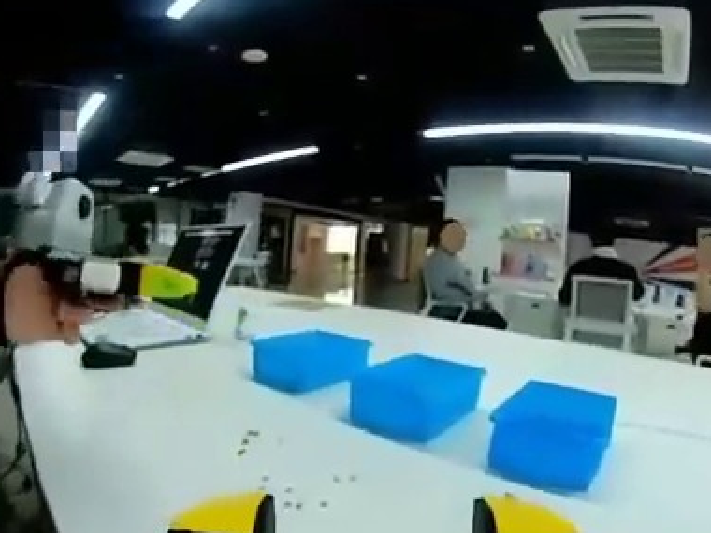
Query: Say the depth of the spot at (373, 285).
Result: 4.57 m
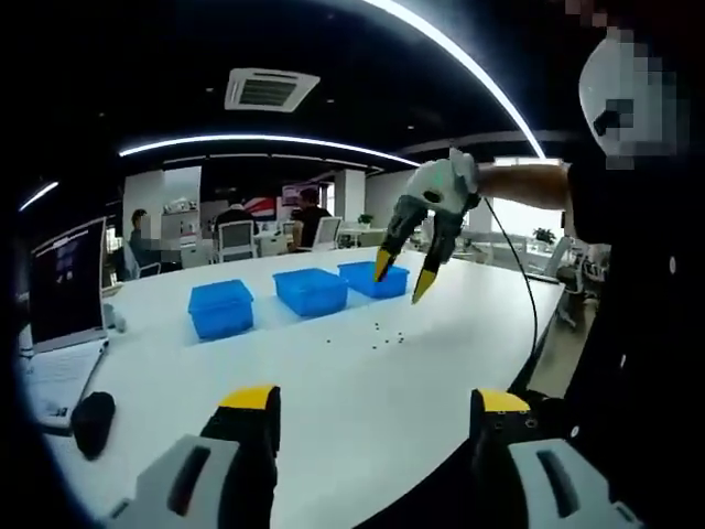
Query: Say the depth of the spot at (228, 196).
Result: 4.15 m
